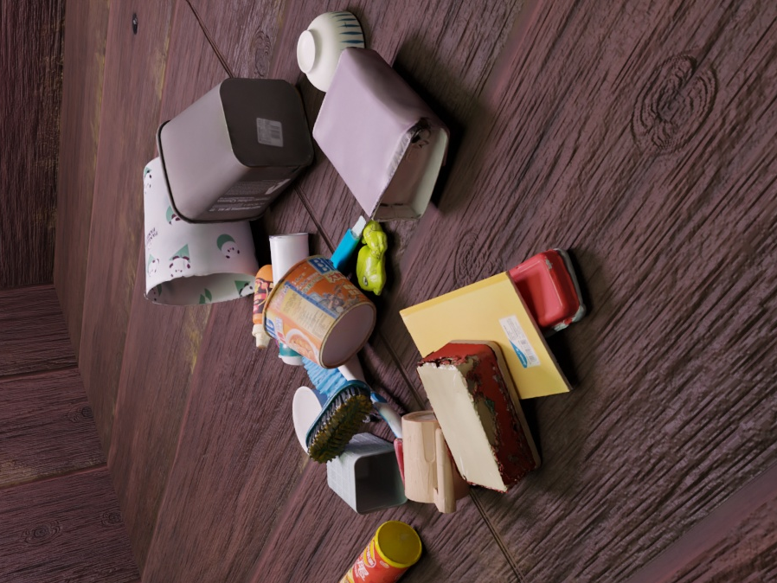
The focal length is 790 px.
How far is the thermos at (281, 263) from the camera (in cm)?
135.8
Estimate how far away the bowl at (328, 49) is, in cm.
115.4
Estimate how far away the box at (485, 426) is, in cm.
90.8
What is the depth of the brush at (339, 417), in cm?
116.3
